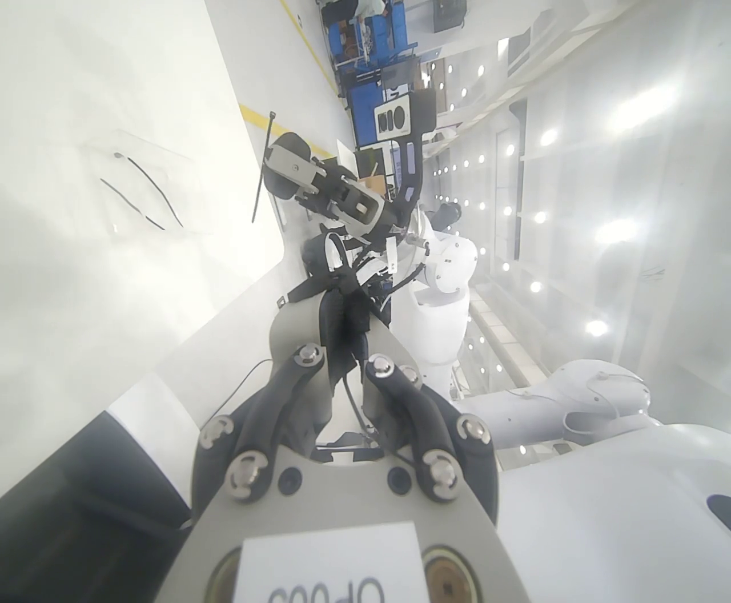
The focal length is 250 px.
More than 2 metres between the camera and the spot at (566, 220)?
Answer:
yes
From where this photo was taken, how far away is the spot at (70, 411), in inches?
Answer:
8.0 inches
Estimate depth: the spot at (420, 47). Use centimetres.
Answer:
460.5 centimetres
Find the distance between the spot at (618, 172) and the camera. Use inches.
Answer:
153.8 inches
